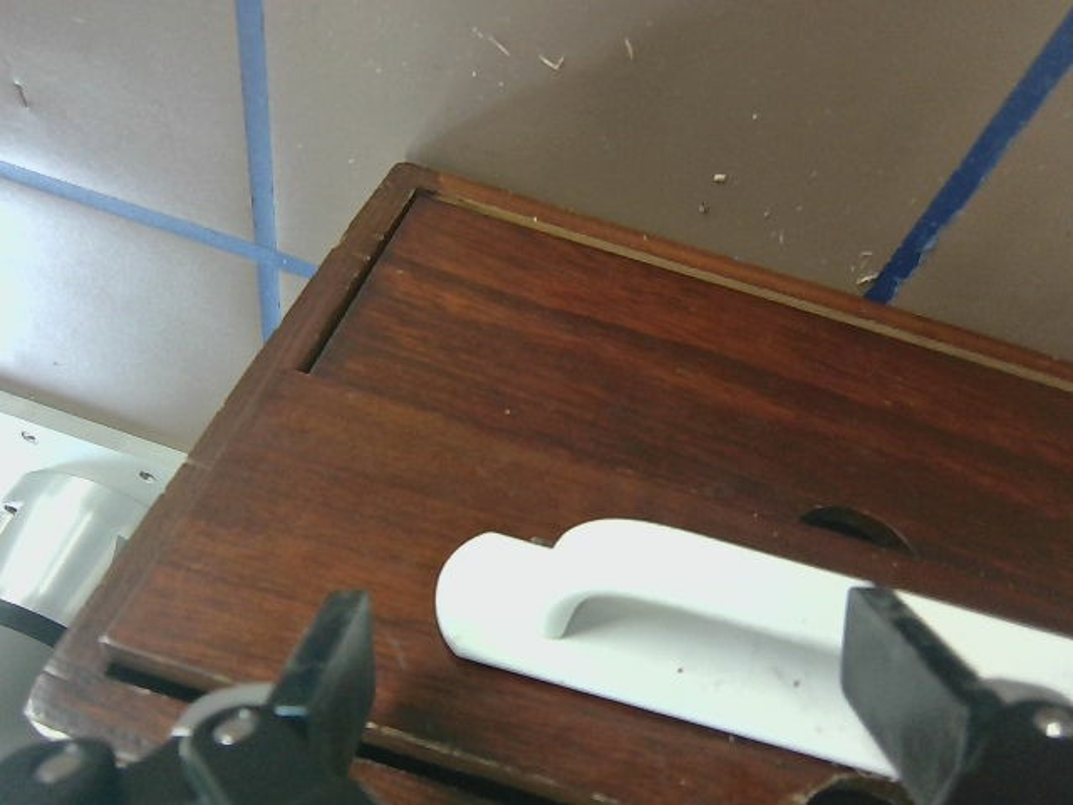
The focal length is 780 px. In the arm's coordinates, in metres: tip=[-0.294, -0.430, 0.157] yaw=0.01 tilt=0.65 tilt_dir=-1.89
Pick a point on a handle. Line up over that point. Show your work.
Handle: at (673, 629)
Spot straight below the gripper: (606, 590)
Offset right in the image ≈ 0.015 m
Offset up in the image ≈ -0.006 m
Image right, in the arm's axes = (cos(yaw), sin(yaw)) = (cos(0.01), sin(0.01)) = (1.000, 0.010)
Image up, in the arm's axes = (-sin(yaw), cos(yaw)) = (-0.010, 1.000)
Move = offset right * image right + offset up * image up = 0.015 * (1.000, 0.010) + (-0.006) * (-0.010, 1.000) = (0.015, -0.006) m
New position = tip + move = (-0.294, -0.430) + (0.015, -0.006) = (-0.279, -0.436) m
Length of the move = sqrt(0.015^2 + (-0.006)^2) = 0.016 m
Lined up to begin with (within 0.02 m)? 0.016 < 0.02, so yes
